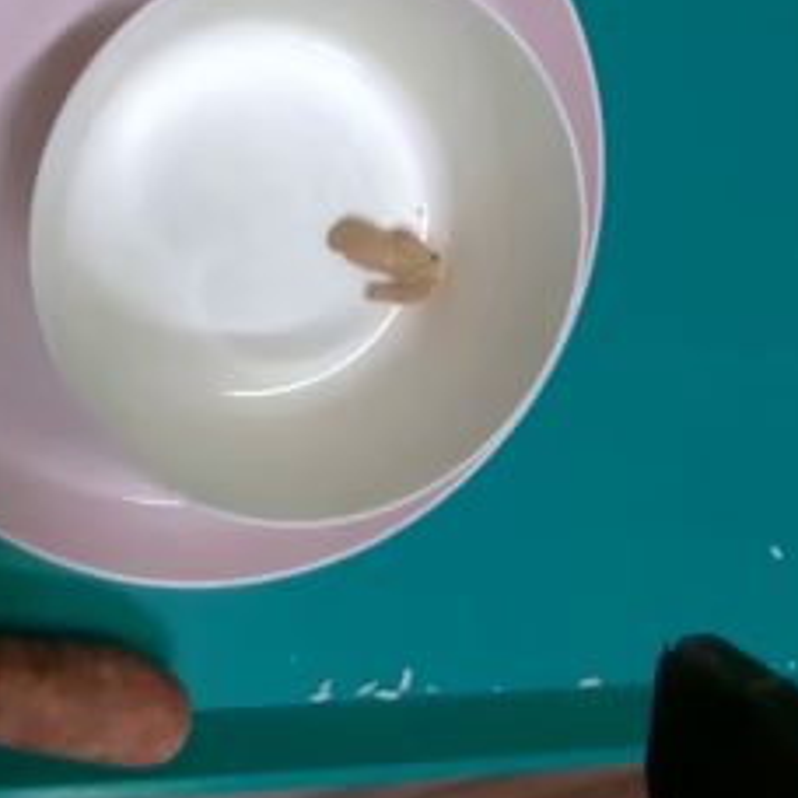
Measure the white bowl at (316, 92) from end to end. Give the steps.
Physical size ~ 12.1 cm
Endpoints: (102, 418), (525, 45)
Apparent size = sqrt((525 - 102)**2 + (418 - 45)**2) = 564 px
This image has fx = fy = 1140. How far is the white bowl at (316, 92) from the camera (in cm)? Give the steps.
Distance from the camera = focal length * physical size / apparent size = 1140 * 12.1 / 564 = 24.5 cm
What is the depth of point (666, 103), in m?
0.31
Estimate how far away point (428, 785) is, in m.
0.32
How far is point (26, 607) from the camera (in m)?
0.28
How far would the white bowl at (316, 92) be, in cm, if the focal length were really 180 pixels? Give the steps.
Distance from the camera = focal length * physical size / apparent size = 180 * 12.1 / 564 = 3.9 cm
